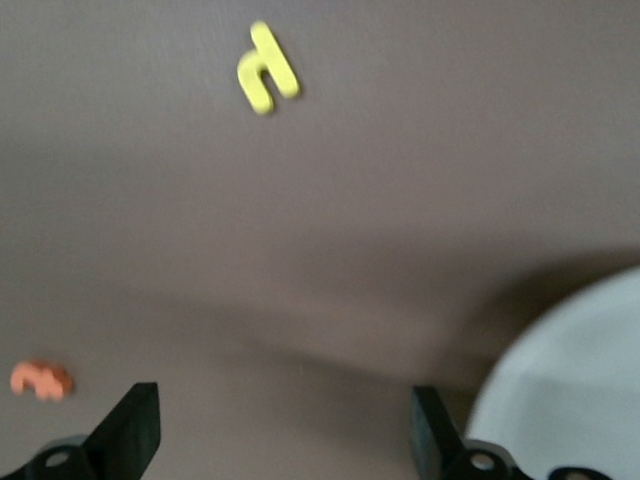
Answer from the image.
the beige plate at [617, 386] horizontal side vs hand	right
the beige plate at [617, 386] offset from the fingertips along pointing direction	1.7 inches
